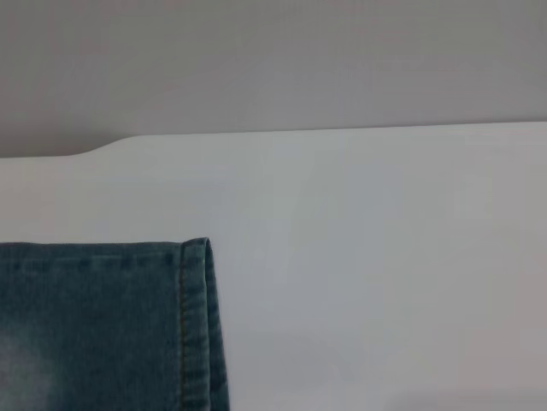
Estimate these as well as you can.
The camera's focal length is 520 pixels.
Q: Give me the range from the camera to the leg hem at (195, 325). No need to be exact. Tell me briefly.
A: Somewhere near 321 millimetres.
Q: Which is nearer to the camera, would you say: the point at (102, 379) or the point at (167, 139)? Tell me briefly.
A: The point at (102, 379) is closer.
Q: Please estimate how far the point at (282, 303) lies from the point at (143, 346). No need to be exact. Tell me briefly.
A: I'd say 90 millimetres.
